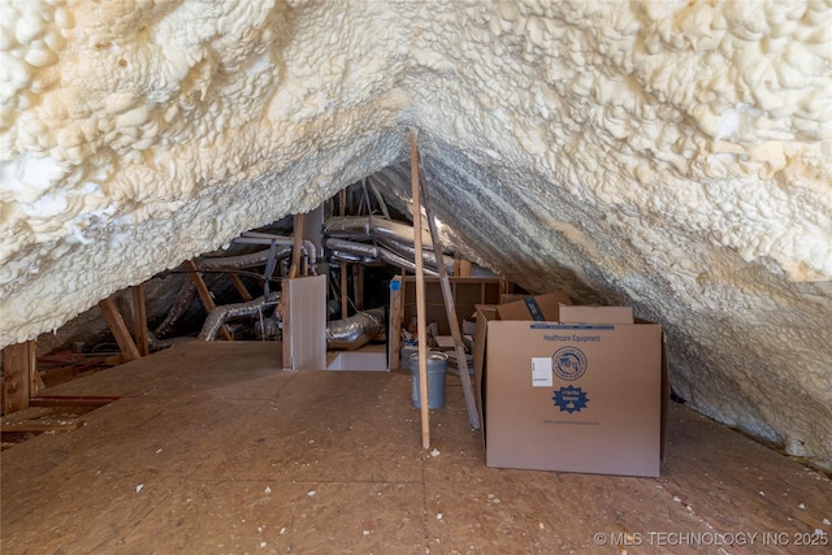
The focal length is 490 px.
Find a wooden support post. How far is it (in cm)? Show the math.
Pixel: (419, 303)
Opposite edges: (411, 131), (427, 446)
Apparent size = √((427 − 411)² + (446 − 131)²) = 315 px
Physical size ≈ 155.7 cm
Depth = focal length × physical size ÷ apparent size = 490 × 155.7 ÷ 315 = 242.2 cm
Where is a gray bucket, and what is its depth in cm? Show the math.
Pixel: (432, 378)
Opposite edges: (429, 407), (432, 351)
Apparent size = √((432 − 429)² + (407 − 351)²) = 56 px
Physical size ≈ 32.4 cm
Depth = focal length × physical size ÷ apparent size = 490 × 32.4 ÷ 56 = 283.5 cm
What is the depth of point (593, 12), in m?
1.288
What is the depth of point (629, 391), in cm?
208.9
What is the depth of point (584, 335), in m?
2.103
